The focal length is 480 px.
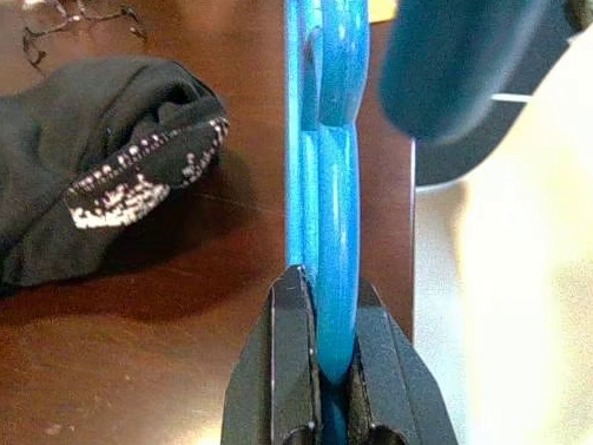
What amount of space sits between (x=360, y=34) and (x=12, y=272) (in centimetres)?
21.9

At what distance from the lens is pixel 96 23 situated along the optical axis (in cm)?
55.8

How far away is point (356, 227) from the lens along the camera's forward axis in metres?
0.072

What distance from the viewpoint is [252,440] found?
0.211 feet

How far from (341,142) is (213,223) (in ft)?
0.697

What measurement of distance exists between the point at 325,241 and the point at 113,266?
21.2 centimetres

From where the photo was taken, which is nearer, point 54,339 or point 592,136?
point 54,339

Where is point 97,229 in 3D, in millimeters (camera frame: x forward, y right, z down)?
(208, -89, 3)

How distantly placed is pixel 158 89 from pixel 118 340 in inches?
4.66

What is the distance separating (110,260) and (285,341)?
206mm

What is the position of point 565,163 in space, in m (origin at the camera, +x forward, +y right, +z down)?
(0.437, 0.241, -0.054)

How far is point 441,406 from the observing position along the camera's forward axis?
7.1 cm

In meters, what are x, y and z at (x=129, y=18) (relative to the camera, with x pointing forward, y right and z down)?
(0.558, -0.202, -0.246)

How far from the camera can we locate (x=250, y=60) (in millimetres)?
435

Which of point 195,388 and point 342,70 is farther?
point 195,388

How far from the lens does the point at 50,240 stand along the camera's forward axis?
0.688 feet

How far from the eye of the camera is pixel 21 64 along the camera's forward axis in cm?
48.3

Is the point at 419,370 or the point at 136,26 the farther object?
the point at 136,26

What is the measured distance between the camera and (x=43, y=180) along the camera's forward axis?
0.701ft

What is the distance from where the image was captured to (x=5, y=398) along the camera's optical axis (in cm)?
20.3

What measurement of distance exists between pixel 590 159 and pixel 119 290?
1.257 feet

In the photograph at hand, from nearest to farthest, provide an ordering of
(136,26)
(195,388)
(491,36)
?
(491,36)
(195,388)
(136,26)

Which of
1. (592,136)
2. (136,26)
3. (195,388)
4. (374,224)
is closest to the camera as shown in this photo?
(195,388)
